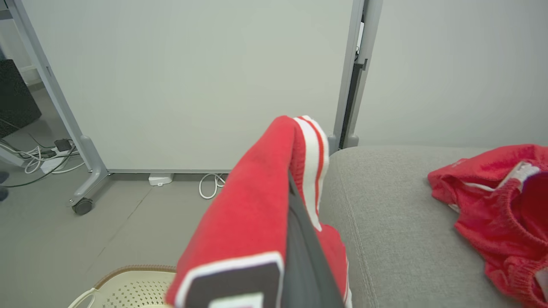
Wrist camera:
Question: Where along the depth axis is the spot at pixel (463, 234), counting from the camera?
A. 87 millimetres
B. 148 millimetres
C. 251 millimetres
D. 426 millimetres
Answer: C.

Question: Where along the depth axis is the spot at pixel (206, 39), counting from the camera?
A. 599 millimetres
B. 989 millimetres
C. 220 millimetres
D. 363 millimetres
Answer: A.

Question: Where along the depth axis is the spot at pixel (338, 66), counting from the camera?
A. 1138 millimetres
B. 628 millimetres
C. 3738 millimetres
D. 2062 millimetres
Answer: B.

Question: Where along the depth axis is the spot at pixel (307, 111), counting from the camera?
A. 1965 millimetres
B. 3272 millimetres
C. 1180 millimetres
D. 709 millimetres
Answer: D.

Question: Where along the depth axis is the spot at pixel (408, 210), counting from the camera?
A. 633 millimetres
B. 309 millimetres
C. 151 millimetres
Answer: B.

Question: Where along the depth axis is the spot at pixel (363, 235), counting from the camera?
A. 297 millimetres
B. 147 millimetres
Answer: A.

